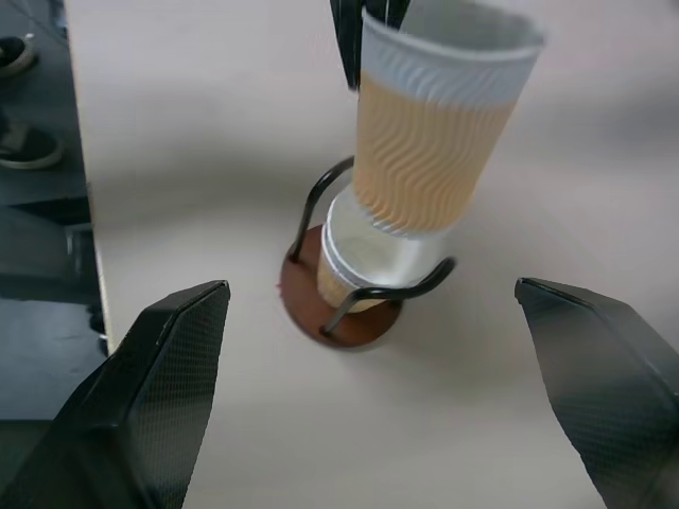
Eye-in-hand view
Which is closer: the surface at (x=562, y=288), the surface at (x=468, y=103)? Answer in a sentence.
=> That's the surface at (x=562, y=288).
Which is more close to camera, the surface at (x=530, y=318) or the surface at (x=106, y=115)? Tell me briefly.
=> The surface at (x=530, y=318), I think.
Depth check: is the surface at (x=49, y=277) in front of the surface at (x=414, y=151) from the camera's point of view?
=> No
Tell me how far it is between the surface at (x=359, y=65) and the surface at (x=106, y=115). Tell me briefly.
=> Estimated: 27.9 cm.
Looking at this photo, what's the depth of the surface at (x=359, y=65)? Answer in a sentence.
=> Its depth is about 16.5 cm.
